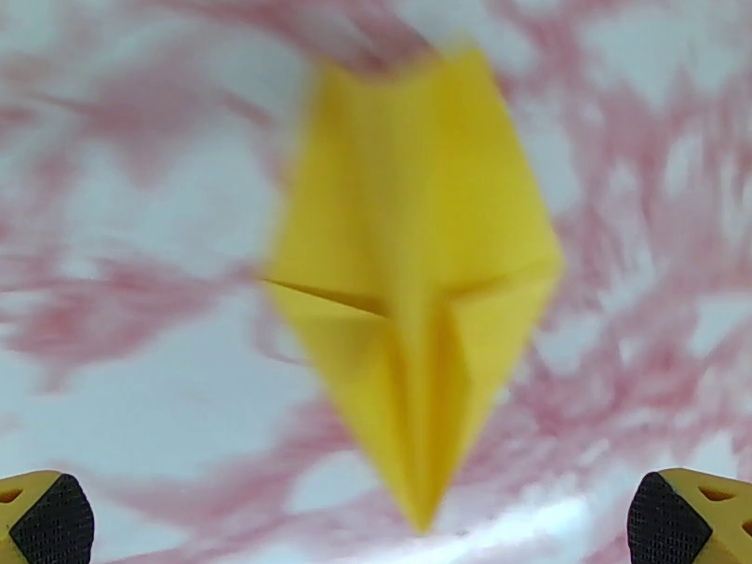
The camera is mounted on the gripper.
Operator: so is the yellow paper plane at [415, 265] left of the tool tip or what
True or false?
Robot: False
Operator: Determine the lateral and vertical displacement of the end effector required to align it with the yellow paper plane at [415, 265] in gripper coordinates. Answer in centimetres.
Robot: Right 3.9 centimetres, then down 6.1 centimetres
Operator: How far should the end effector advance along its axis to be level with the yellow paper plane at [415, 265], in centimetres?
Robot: 16.5 centimetres
